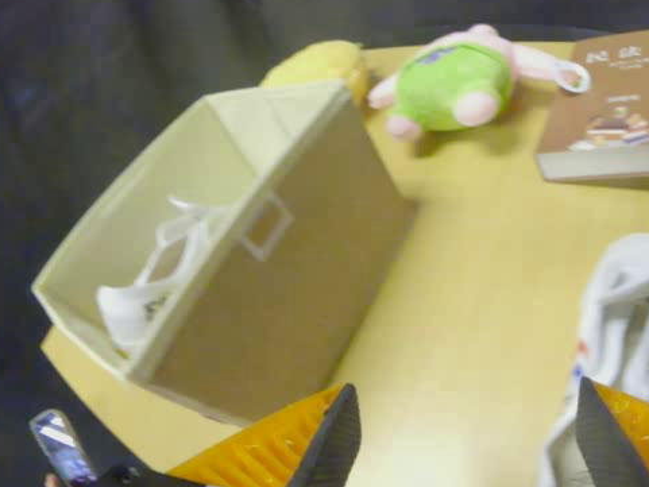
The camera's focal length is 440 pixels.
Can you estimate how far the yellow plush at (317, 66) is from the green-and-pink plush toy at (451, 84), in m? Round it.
0.24 m
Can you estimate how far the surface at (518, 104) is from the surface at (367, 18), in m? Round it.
0.59 m
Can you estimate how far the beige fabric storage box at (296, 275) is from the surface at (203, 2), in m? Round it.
0.97 m
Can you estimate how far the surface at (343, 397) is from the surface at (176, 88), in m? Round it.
1.04 m
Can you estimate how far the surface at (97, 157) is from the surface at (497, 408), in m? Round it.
0.95 m
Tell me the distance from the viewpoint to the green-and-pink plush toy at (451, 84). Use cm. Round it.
42 cm
